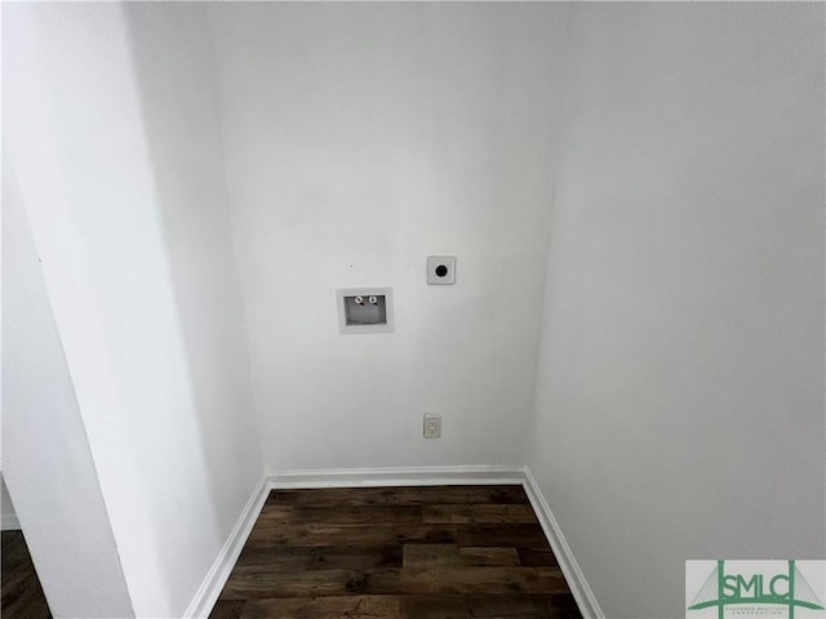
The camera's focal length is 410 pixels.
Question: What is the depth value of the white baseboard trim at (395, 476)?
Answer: Approximately 186.9 cm.

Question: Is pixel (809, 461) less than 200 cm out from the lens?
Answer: Yes.

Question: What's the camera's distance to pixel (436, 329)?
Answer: Approximately 169.3 cm.

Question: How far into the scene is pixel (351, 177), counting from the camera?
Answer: Approximately 154.0 cm.

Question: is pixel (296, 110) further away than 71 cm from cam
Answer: Yes.

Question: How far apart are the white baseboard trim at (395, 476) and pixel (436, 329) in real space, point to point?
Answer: Approximately 72.0 cm.

